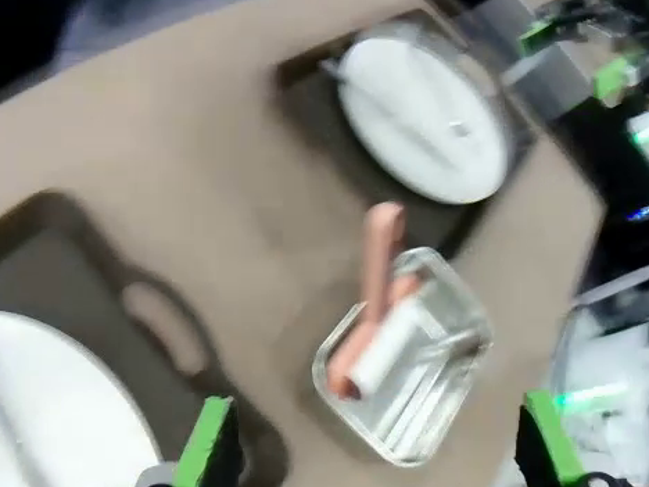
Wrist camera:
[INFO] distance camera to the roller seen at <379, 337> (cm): 41
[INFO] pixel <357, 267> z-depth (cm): 50
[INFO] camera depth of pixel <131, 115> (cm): 44
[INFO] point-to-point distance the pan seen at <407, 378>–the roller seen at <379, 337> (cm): 8
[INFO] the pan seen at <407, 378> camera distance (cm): 47
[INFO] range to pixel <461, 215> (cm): 60
